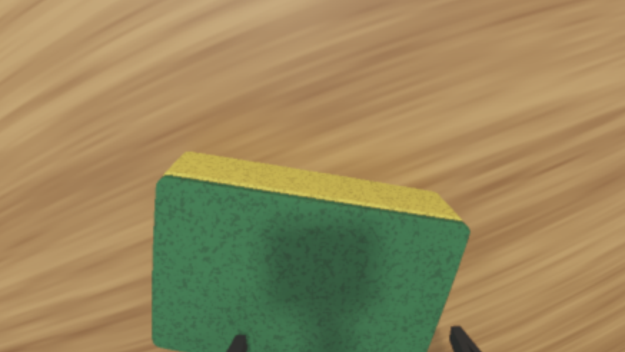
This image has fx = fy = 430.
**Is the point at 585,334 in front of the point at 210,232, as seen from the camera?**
no

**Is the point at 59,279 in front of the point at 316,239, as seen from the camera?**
no

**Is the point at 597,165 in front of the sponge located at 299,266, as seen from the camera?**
no

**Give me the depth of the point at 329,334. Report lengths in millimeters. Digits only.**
162

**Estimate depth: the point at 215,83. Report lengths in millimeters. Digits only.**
172

